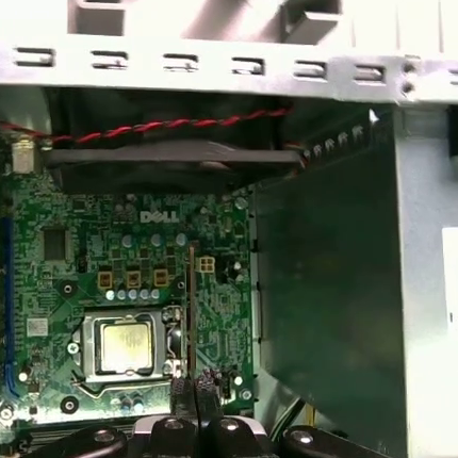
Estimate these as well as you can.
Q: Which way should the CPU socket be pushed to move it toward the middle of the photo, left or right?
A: right
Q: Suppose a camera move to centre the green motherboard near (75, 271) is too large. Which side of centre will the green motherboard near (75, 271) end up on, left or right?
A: right
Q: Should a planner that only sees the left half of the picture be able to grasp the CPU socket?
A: yes
